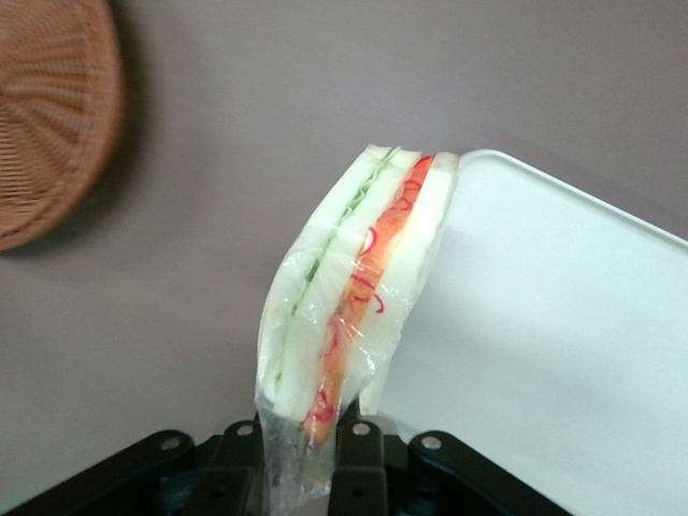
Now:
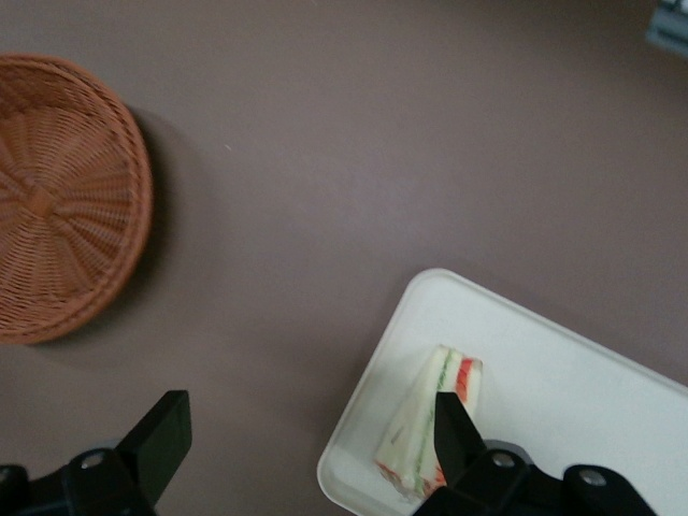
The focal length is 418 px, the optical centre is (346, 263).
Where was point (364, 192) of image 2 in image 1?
[390, 53]
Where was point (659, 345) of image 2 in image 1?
out of view
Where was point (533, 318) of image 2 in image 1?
[604, 211]
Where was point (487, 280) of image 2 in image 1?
[546, 164]
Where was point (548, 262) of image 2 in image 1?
[629, 139]
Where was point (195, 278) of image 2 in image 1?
[183, 173]
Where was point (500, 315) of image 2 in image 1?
[561, 208]
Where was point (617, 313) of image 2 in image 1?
out of view
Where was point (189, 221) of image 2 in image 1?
[171, 101]
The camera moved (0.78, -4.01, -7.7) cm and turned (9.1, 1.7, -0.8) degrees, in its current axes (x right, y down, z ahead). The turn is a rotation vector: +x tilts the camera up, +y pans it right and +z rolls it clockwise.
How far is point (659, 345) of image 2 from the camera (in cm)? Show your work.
In image 1: out of view, so can't triangulate
Depth ≈ 40.3 cm
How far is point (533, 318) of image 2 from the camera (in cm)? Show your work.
In image 1: (604, 211)
Lens distortion: small
Corrected for the turn = (604, 211) rotated by (-9.1, -1.7, 0.8) degrees = (586, 281)
Parallax in x = 586 − 533 = 53 px
Pixels from centre = 586 − 346 = 240 px
Depth = (focal length × move right − pixels from centre × move ahead) ÷ parallax = (418 × 0.78 − 240 × (-7.7)) ÷ 53 = (326.04 − (-1848)) ÷ 53 = 2174.04 ÷ 53 = 41.0 cm
